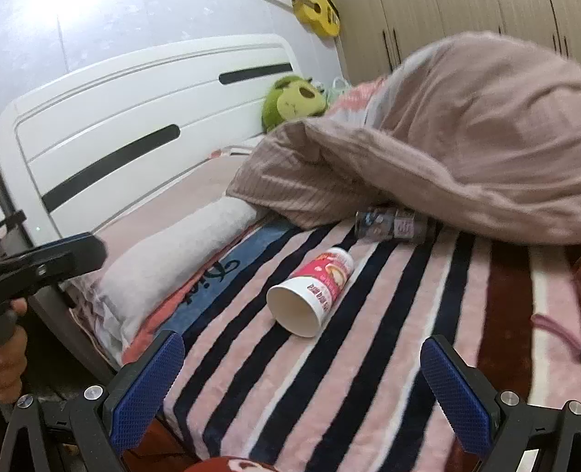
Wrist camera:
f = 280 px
measured depth of the spot at (x=328, y=125) (inches): 19.7
point-to-point distance the spot at (x=370, y=76)–the spot at (x=328, y=125) (inches): 72.1
camera-to-spot at (x=152, y=228) distance (inches): 23.6
lens-to-spot at (x=370, y=76) distance (inches): 74.9
depth to the spot at (x=377, y=285) (inches): 16.0
camera depth of the spot at (x=177, y=409) (inches): 12.2
the spot at (x=242, y=351) depth value (inches): 14.1
